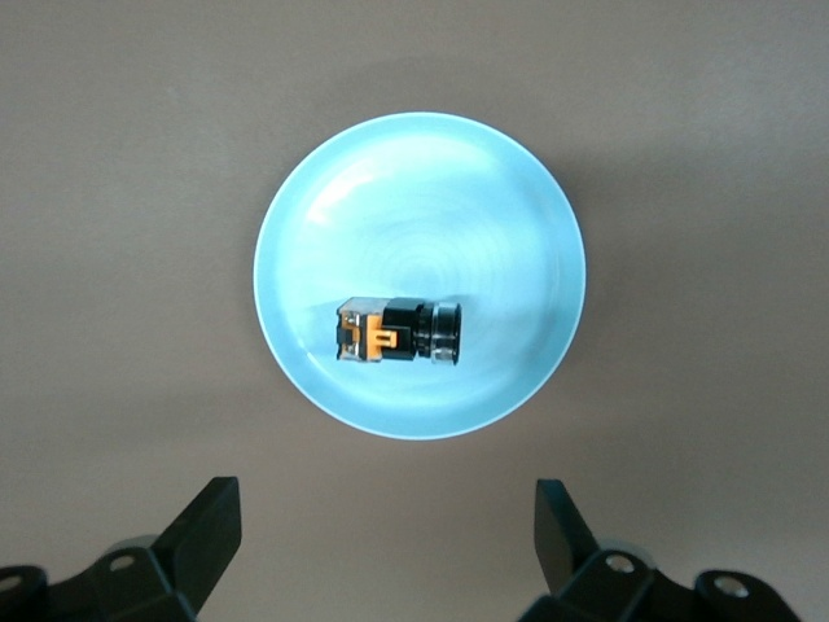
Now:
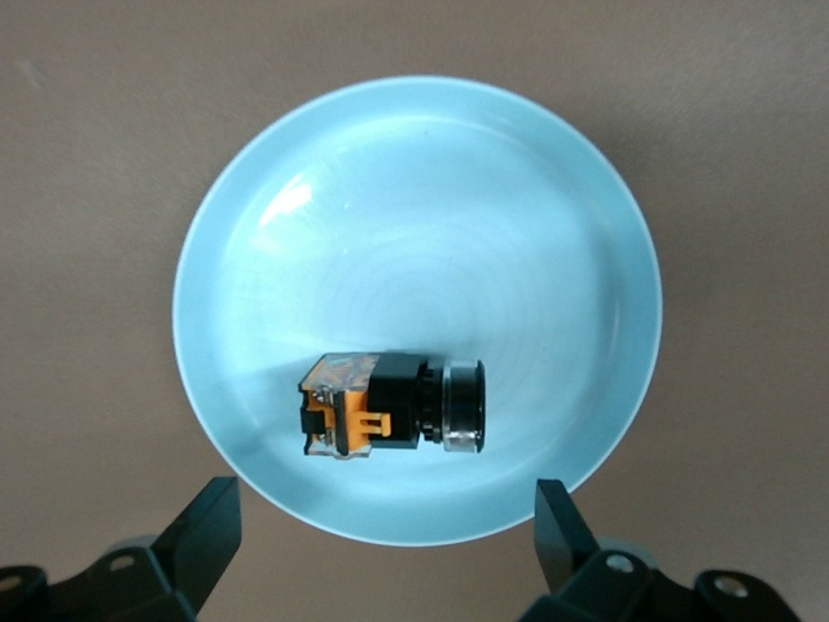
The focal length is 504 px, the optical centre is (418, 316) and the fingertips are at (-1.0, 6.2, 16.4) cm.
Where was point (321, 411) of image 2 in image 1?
[350, 329]
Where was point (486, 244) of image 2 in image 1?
[469, 227]
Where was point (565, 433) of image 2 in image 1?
[519, 365]
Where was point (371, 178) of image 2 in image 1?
[393, 177]
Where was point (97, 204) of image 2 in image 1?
[205, 183]
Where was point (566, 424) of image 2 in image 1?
[519, 359]
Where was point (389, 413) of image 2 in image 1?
[396, 332]
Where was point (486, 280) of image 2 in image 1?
[468, 253]
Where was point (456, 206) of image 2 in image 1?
[450, 200]
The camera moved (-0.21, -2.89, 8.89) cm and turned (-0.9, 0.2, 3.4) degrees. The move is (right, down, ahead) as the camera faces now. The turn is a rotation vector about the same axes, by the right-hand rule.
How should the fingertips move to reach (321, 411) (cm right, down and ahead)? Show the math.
Match in image 1: (350, 329)
Lens distortion: small
Without the rotation = (350, 329) rotated by (0.9, -0.2, -3.4) degrees = (349, 325)
Parallax in y = 325 - 411 = -86 px
Pixels from centre = 325 - 316 = 9 px
Depth = (focal length * move down - pixels from centre * move ahead) / parallax = (504 * (-2.89) - 9 * 8.89) / (-86) = (-1456.56 - 80.01) / (-86) = -1536.57 / (-86) = 17.9 cm
Right of the camera = (x - centre x) * depth / focal length = (321 - 418) * 17.9 / 504 = -3.4 cm
Down from the camera = (y - centre y) * depth / focal length = (411 - 316) * 17.9 / 504 = 3.4 cm
Offset = (right, down, depth) - fingertips = (-3.4, 3.4, 17.9) - (-1.0, 6.2, 16.4) = (-2.4, -2.8, 1.5) cm
Between the fingers? no
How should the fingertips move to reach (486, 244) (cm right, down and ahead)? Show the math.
Match in image 1: (469, 227)
Lens distortion: small
Without the rotation = (469, 227) rotated by (0.9, -0.2, -3.4) degrees = (462, 216)
Parallax in y = 216 - 244 = -28 px
Pixels from centre = 216 - 316 = -100 px
Depth = (focal length * move down - pixels from centre * move ahead) / parallax = (504 * (-2.89) - (-100) * 8.89) / (-28) = (-1456.56 - (-889)) / (-28) = -567.56 / (-28) = 20.3 cm
Right of the camera = (x - centre x) * depth / focal length = (486 - 418) * 20.3 / 504 = 2.7 cm
Down from the camera = (y - centre y) * depth / focal length = (244 - 316) * 20.3 / 504 = -2.9 cm
Offset = (right, down, depth) - fingertips = (2.7, -2.9, 20.3) - (-1.0, 6.2, 16.4) = (3.7, -9.1, 3.9) cm
Between the fingers? no
